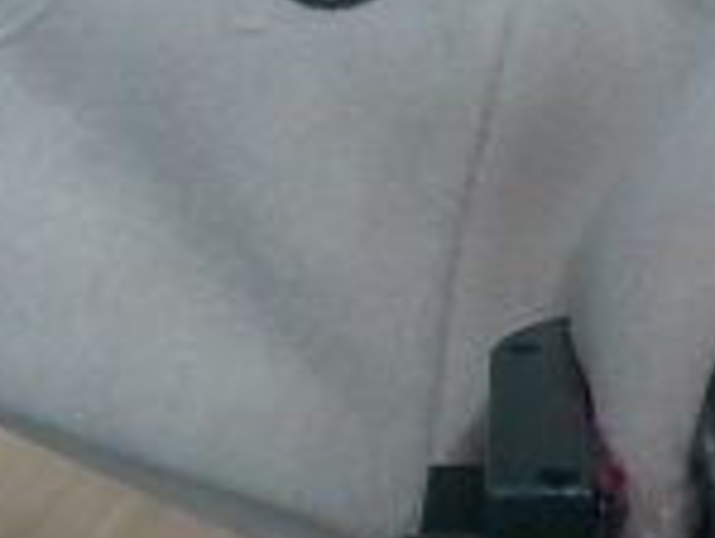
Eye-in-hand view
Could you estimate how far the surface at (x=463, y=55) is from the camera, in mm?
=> 117 millimeters
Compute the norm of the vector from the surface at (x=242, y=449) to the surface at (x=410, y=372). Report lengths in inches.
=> 0.8 inches
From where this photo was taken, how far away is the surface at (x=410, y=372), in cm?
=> 11.3 centimeters
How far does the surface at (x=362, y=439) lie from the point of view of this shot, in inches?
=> 4.4 inches
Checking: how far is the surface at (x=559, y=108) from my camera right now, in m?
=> 0.114 meters
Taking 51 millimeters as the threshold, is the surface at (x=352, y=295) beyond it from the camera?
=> yes
